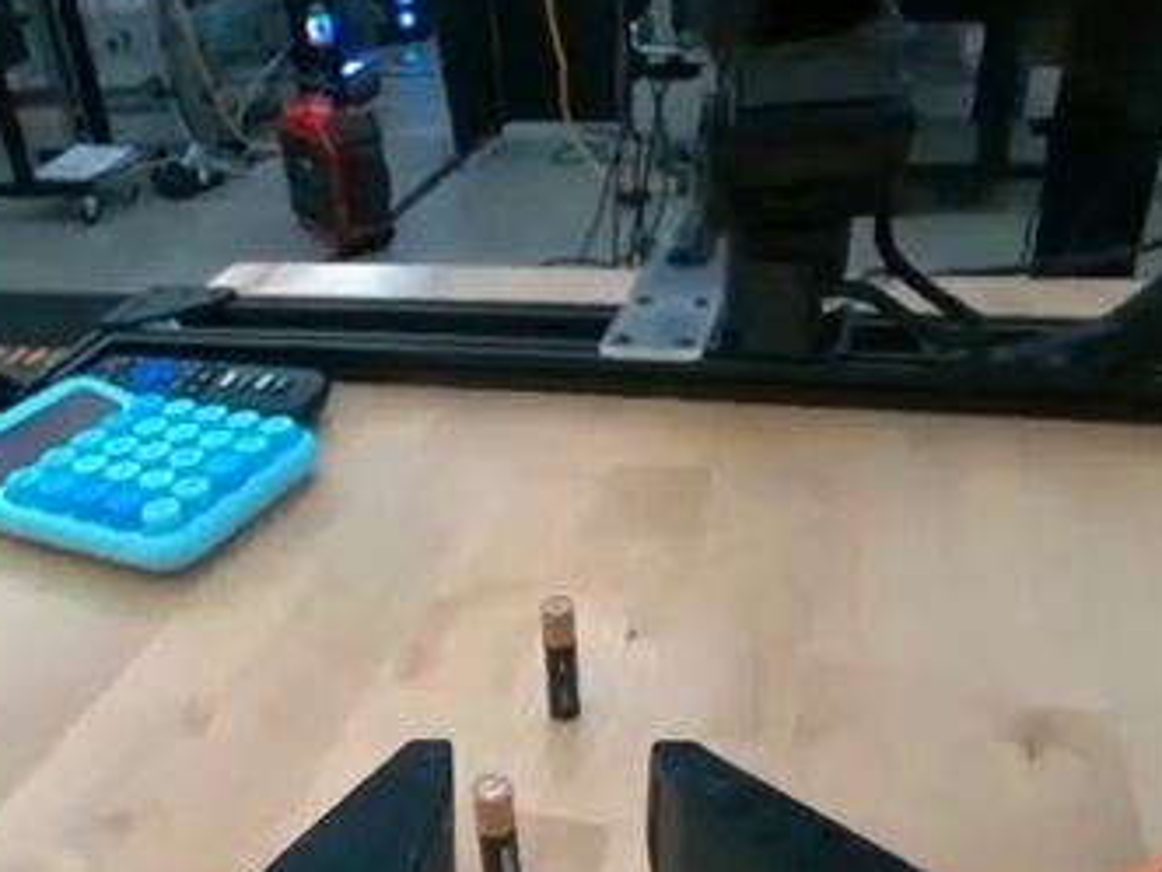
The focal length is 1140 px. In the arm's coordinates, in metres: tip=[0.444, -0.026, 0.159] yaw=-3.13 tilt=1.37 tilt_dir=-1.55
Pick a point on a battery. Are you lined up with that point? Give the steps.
Battery: at (498, 845)
Where the gripper would land, going straight down: below the picture
Offset right in the picture ≈ -0.012 m
Offset up in the picture ≈ 0.134 m
Picture right, in the arm's axes = (cos(yaw), sin(yaw)) = (cos(-3.13), sin(-3.13)) = (-1.000, -0.012)
Picture up, in the arm's axes = (-sin(yaw), cos(yaw)) = (0.012, -1.000)
Move = offset right * picture right + offset up * picture up = -0.012 * (-1.000, -0.012) + 0.134 * (0.012, -1.000) = (0.014, -0.134) m
Goal = tip + move = (0.444, -0.026) + (0.014, -0.134) = (0.458, -0.160) m
Distance to move = sqrt(0.014^2 + (-0.134)^2) = 0.135 m
Lined up (within 0.02 m)? 0.135 >= 0.02, so no
